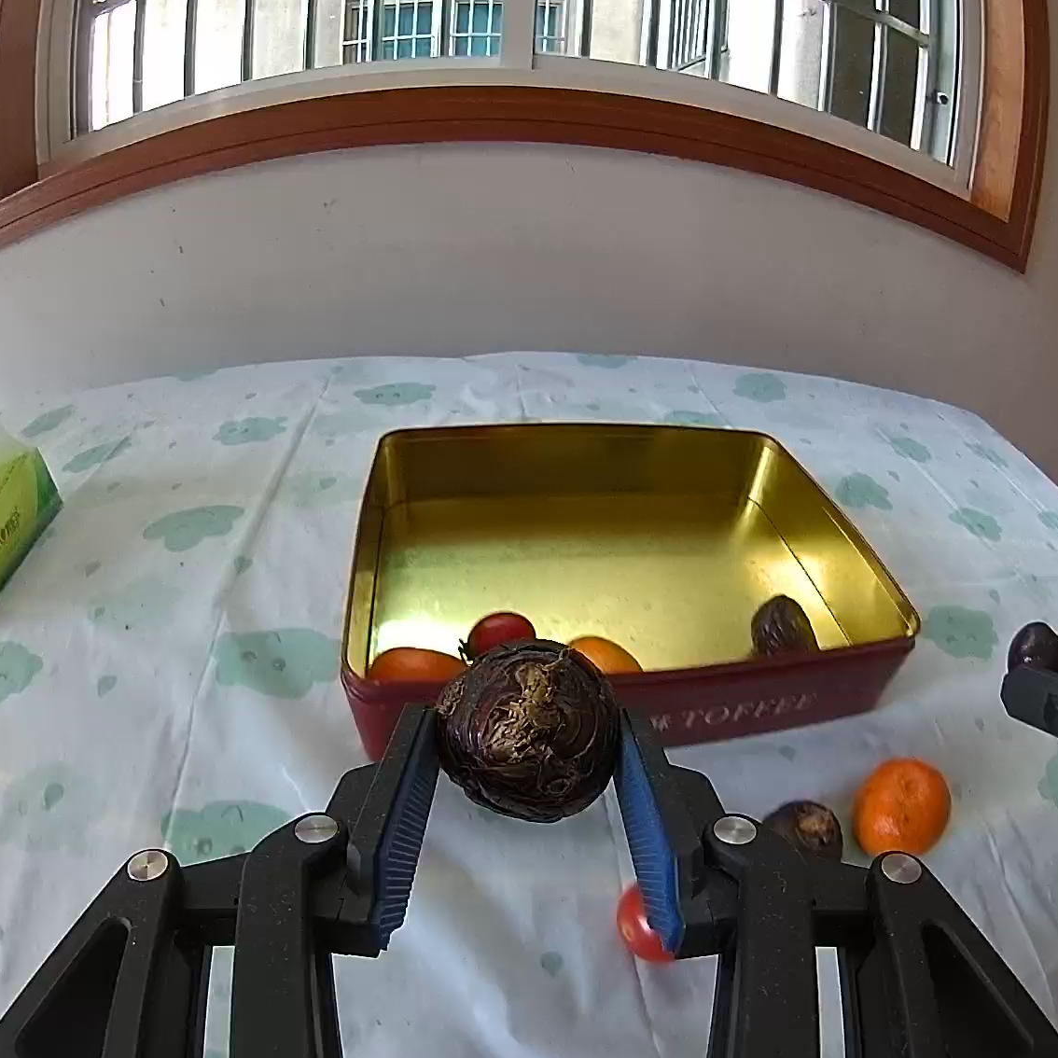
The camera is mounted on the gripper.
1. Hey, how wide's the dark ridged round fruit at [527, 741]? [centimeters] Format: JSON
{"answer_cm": 3.6}
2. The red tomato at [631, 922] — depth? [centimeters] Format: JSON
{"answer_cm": 14.7}
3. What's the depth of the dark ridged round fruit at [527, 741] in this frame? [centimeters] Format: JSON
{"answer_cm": 10.3}
